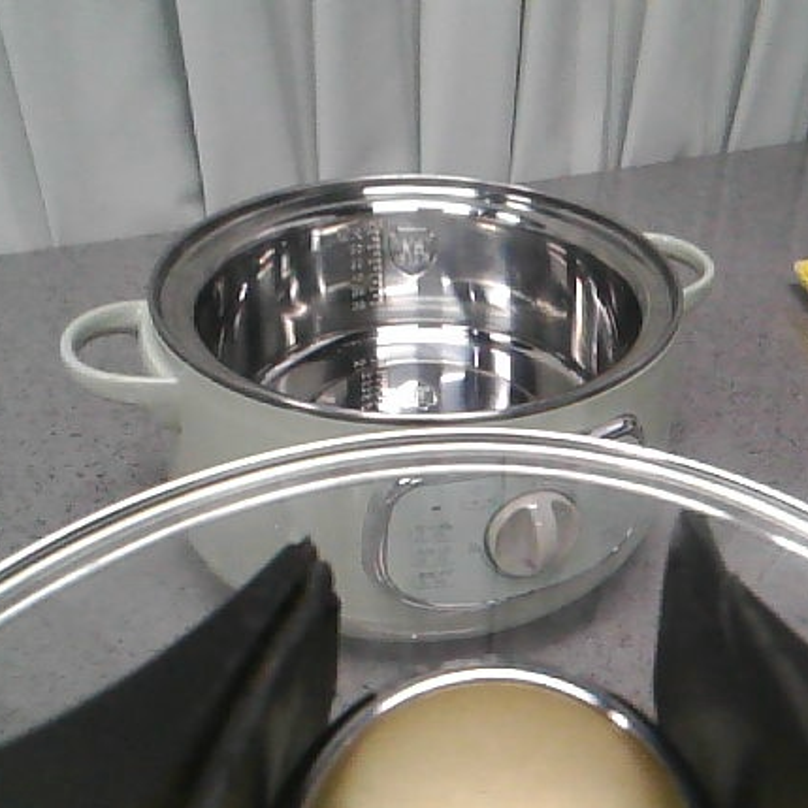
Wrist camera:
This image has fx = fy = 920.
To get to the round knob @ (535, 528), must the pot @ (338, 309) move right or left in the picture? right
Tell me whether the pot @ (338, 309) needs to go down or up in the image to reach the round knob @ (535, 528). down
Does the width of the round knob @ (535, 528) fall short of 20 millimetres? no
